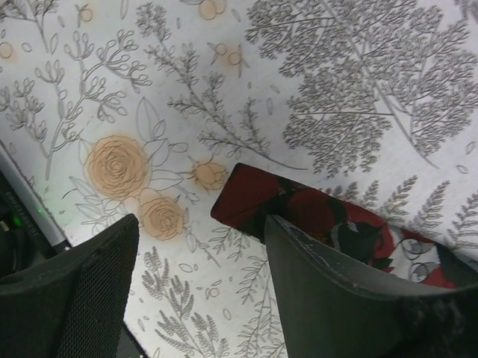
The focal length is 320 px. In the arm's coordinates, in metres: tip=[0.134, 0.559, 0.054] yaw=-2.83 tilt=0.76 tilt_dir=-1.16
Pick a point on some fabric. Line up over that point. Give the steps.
Fabric: pixel (344, 93)
Spot straight below the gripper: (210, 204)
Error right in the picture ≈ 0.074 m
Error up in the picture ≈ 0.063 m
Picture right, in the arm's axes = (cos(yaw), sin(yaw)) = (cos(-2.83), sin(-2.83)) = (-0.952, -0.307)
Picture up, in the arm's axes = (-sin(yaw), cos(yaw)) = (0.307, -0.952)
Move = error right * picture right + error up * picture up = 0.074 * (-0.952, -0.307) + 0.063 * (0.307, -0.952) = (-0.051, -0.083) m
Goal = tip + move = (0.134, 0.559) + (-0.051, -0.083) = (0.083, 0.476) m
Distance to move = sqrt((-0.051)^2 + (-0.083)^2) = 0.097 m
Lined up already (within 0.02 m)? 0.097 >= 0.02, so no
